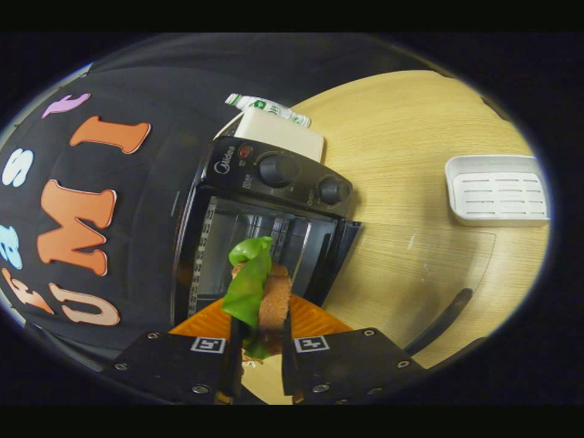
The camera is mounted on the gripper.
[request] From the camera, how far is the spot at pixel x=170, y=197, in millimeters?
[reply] It's about 551 millimeters away.
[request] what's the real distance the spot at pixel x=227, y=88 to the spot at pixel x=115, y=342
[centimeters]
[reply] About 134.3 centimeters apart.
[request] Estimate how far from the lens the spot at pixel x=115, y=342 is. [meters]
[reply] I'd say 0.433 meters.
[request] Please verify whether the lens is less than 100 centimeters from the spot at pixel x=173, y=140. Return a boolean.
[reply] True
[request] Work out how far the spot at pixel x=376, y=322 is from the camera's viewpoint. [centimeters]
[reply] About 17.4 centimeters from the camera.
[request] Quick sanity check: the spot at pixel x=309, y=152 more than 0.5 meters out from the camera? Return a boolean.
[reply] False
